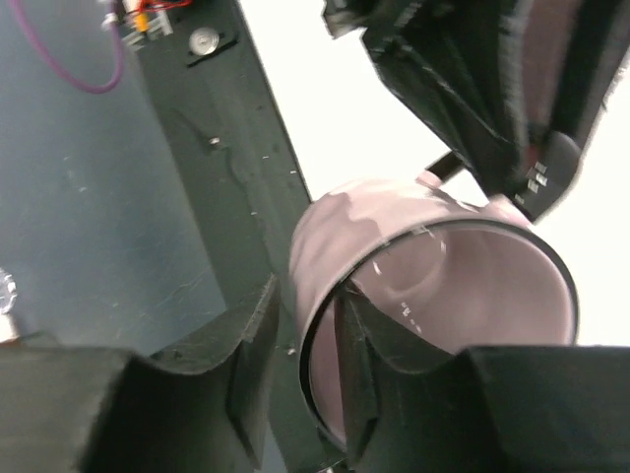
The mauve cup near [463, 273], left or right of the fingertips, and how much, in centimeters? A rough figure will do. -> 7 to the right
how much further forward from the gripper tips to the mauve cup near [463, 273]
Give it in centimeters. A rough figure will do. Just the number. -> 1
